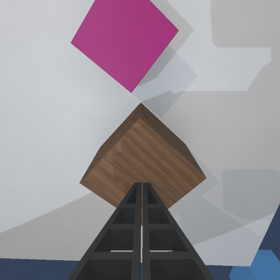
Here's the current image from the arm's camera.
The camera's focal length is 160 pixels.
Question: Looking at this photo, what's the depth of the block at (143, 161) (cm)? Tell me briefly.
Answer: The range from the camera to the block at (143, 161) is 10.6 cm.

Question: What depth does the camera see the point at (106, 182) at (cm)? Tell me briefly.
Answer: The range from the camera to the point at (106, 182) is 11.2 cm.

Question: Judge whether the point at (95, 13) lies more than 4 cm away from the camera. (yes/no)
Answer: yes

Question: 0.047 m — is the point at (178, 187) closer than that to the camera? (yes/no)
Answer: no

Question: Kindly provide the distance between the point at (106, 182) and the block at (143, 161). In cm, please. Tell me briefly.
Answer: distance from the point at (106, 182) to the block at (143, 161) is roughly 2.9 cm

